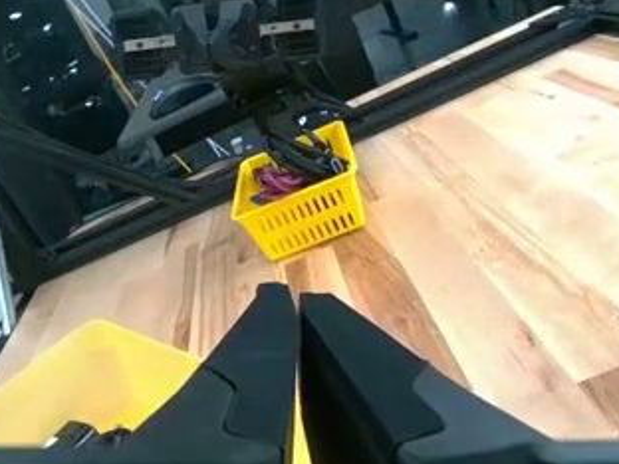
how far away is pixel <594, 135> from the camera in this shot 54.5 centimetres
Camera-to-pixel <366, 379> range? 7.3 centimetres
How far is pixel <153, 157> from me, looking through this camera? 106.3 centimetres
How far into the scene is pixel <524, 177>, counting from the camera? 52.9 centimetres
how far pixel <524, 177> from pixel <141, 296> 36.6 centimetres
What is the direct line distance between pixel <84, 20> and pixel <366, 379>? 365.7 centimetres
